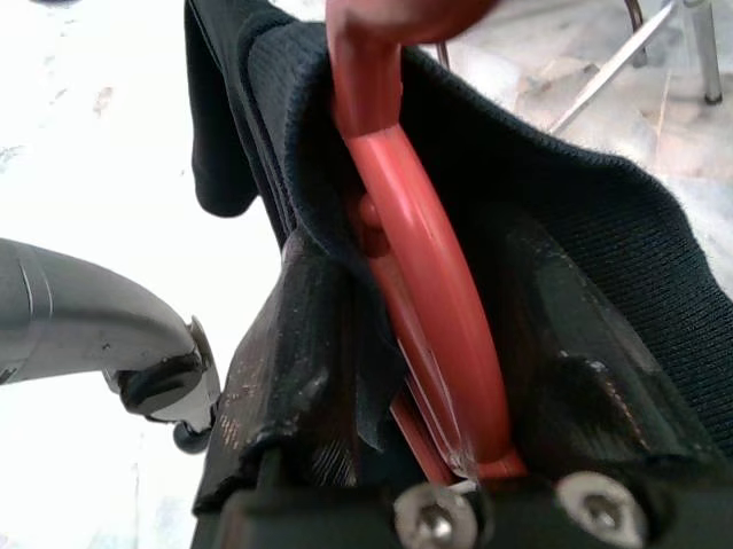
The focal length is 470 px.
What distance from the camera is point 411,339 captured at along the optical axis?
68 mm

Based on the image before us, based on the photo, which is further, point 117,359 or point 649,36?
point 649,36

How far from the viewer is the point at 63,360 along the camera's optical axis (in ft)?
1.035

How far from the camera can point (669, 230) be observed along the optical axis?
84mm

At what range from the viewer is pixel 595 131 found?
96.2 cm

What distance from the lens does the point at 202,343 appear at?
0.441 meters

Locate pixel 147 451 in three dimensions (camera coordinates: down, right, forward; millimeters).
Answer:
(298, -369, 778)

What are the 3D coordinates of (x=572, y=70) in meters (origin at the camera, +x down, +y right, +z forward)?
(-0.467, 0.472, 1.036)

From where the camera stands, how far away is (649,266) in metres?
0.084

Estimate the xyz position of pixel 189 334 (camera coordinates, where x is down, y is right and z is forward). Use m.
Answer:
(0.054, -0.161, 0.423)

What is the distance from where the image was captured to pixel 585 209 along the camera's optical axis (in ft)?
0.271

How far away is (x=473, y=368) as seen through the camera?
6.0 centimetres

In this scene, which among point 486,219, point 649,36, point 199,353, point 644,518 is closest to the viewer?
point 644,518

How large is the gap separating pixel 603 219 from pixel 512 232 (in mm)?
23

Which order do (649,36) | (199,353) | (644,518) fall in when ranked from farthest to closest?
(649,36) > (199,353) > (644,518)

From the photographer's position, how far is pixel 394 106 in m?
0.059

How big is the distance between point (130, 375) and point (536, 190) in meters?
0.398

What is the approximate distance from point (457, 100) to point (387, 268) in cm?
2.7

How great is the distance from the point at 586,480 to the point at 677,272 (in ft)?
0.155

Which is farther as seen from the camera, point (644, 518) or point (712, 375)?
point (712, 375)

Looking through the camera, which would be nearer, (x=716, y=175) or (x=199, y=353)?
(x=199, y=353)

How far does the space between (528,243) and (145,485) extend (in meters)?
0.864

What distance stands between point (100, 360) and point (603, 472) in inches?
14.43
